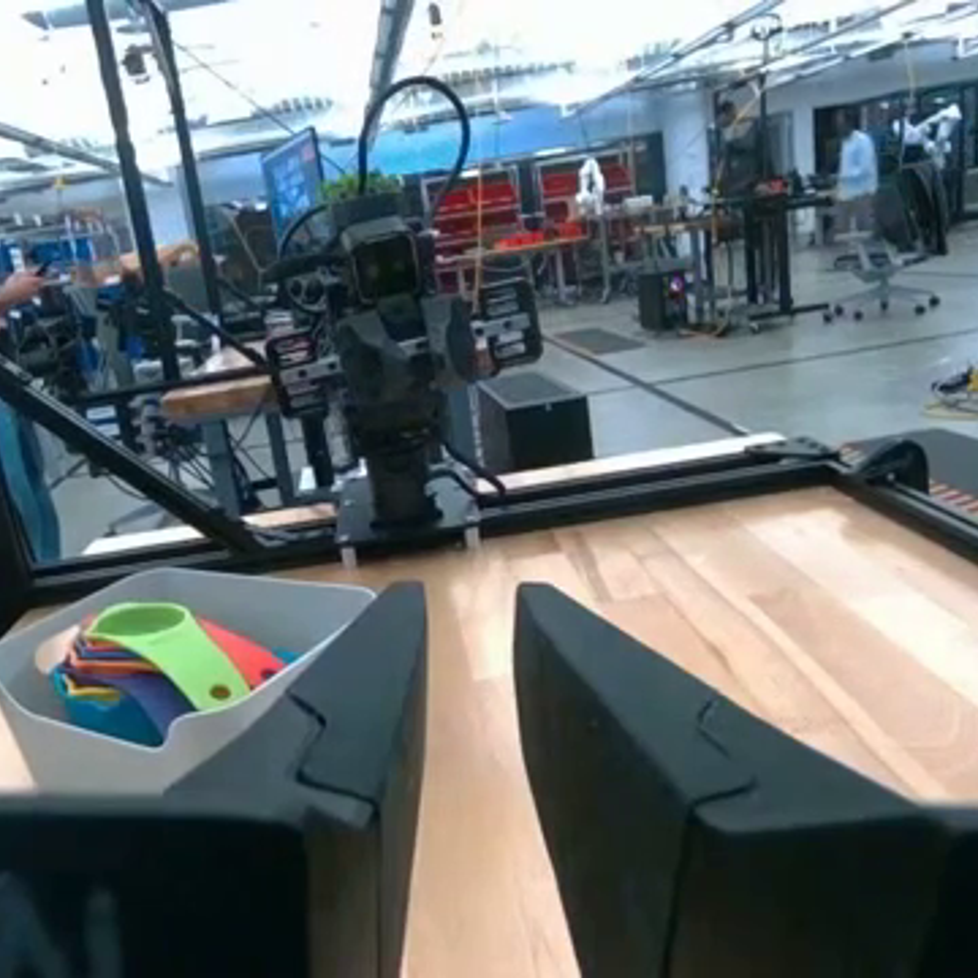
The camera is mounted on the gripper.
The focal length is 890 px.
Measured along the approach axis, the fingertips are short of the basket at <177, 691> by two hundred seventy-five millimetres.
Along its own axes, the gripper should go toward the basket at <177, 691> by one hundred eight millimetres left and one hundred ninety-two millimetres down.
